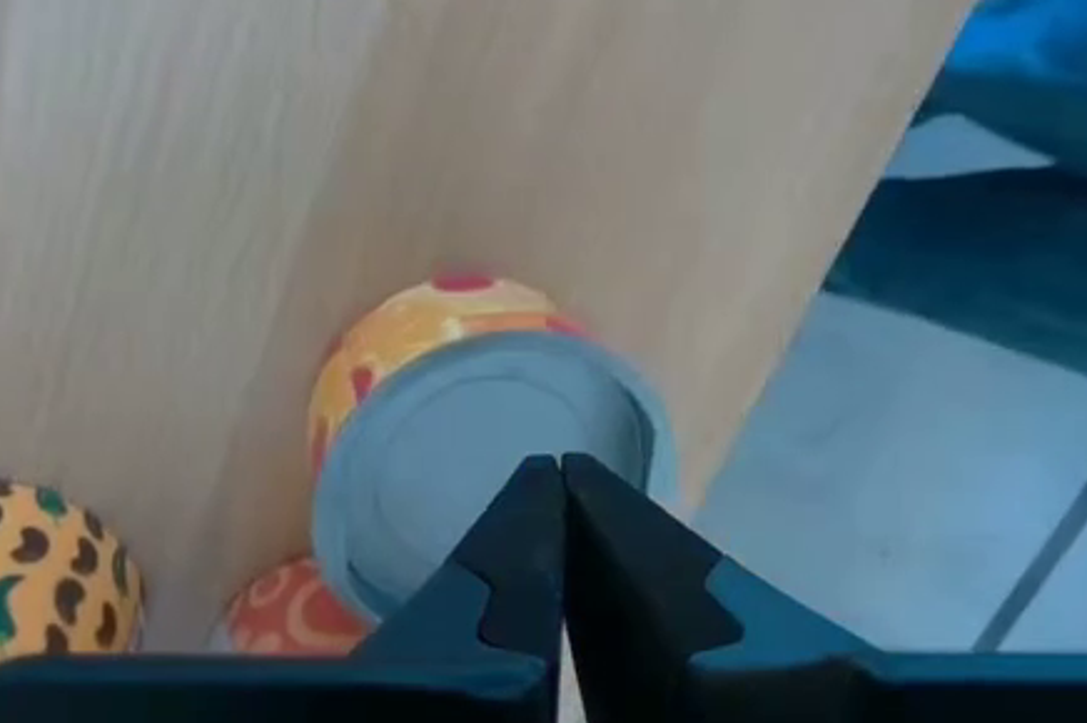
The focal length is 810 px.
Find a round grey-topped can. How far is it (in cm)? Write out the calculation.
Location: (512, 395)
Edges: (315, 519), (650, 389)
Span in the image = sqrt((650 - 315)^2 + (519 - 389)^2) = 359 px
Real span: about 6.3 cm
Depth = focal length * real span / span in the image = 810 * 6.3 / 359 = 14.2 cm
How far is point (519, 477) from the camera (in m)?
0.097
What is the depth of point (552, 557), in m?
0.075
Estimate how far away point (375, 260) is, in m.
0.155
